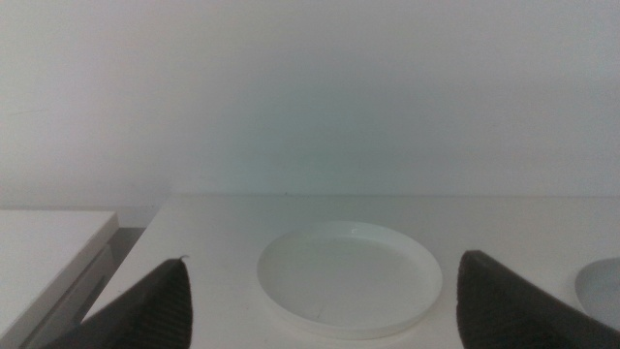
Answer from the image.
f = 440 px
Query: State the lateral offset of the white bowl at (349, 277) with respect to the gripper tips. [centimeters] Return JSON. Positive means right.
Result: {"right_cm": 3.8}
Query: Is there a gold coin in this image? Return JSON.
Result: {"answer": false}
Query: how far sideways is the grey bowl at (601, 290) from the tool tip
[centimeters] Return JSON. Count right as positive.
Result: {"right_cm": 28.9}
